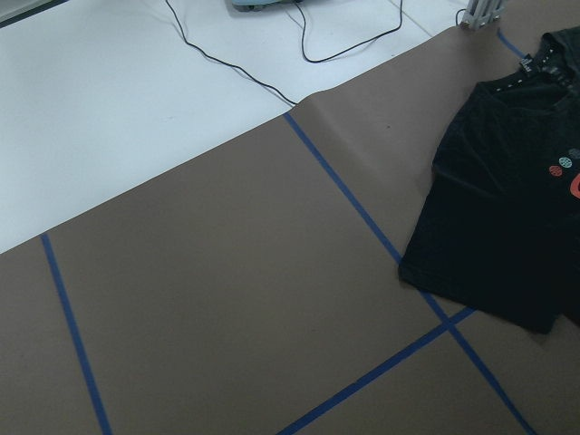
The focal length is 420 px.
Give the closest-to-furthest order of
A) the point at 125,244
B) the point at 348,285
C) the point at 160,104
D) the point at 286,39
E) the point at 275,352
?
the point at 275,352 < the point at 348,285 < the point at 125,244 < the point at 160,104 < the point at 286,39

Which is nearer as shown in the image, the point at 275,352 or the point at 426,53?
the point at 275,352

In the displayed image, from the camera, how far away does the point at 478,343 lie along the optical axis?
0.499 m

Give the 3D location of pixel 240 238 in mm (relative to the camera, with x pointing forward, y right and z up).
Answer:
(581, -69, -26)

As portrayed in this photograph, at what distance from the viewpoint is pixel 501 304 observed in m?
0.517

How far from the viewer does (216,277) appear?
1.829 feet

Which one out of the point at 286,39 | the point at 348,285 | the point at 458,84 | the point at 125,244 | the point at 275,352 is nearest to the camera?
the point at 275,352

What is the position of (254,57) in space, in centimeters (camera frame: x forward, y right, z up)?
(89.6, -7.7, 34.6)

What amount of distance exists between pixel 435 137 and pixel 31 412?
2.132 feet

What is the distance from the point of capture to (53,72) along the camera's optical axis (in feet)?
2.962

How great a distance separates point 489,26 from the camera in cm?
74.2

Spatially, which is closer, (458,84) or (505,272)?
(505,272)

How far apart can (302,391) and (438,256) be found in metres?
0.242

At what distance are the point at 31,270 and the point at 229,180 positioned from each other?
0.298 meters

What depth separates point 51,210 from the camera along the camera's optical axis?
2.430 feet

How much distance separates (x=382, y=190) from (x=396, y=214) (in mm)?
42

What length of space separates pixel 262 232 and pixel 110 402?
27.7cm

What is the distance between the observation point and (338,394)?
0.483 m

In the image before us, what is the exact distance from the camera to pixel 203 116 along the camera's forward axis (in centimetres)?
82.6

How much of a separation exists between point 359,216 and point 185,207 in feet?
0.817

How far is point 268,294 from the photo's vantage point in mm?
542

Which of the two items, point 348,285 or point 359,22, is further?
point 359,22

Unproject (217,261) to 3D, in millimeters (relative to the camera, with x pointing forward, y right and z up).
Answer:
(568, -99, -56)
